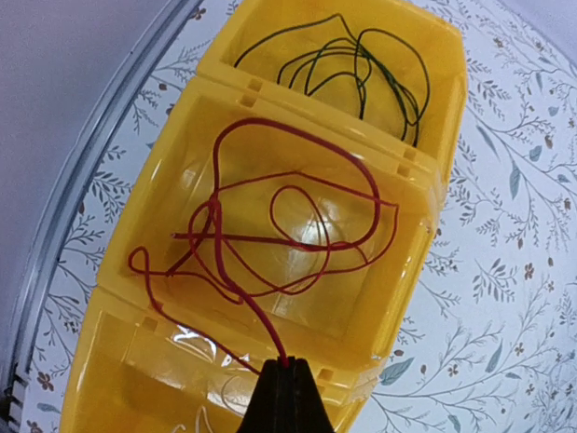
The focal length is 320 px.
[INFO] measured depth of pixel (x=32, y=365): 19.1 centimetres
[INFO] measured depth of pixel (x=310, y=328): 21.8 centimetres
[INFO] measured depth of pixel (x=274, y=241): 22.0 centimetres
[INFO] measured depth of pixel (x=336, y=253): 22.5 centimetres
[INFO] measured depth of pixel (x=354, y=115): 23.9 centimetres
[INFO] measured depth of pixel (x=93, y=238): 21.1 centimetres
